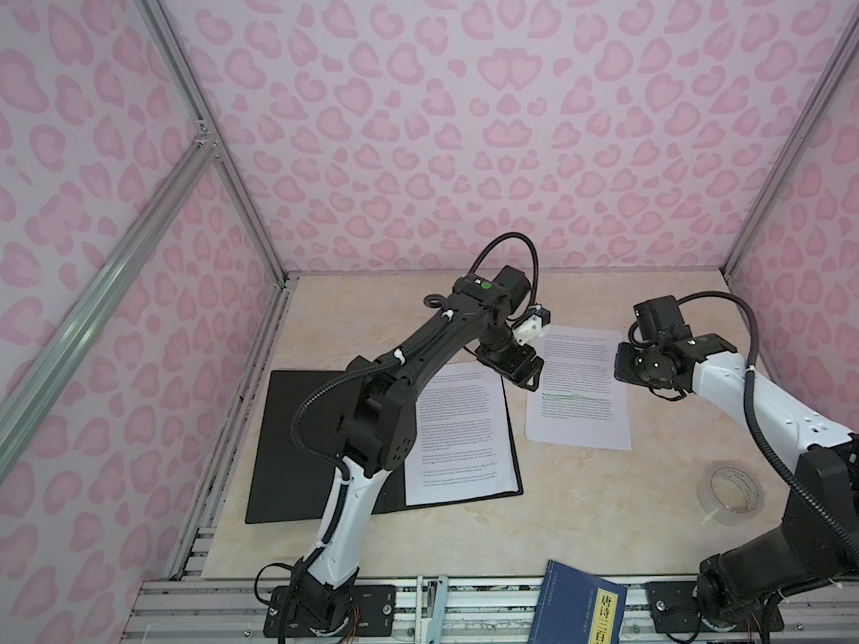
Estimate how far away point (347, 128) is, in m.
0.963
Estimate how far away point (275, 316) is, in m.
1.174
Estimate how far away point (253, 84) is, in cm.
88.9
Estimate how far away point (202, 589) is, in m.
0.782
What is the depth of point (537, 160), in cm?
102.7
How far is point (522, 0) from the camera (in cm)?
80.7
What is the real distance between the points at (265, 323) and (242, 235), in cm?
22.4
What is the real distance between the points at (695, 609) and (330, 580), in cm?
56.5
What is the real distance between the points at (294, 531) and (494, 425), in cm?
40.9
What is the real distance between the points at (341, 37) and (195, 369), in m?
0.686
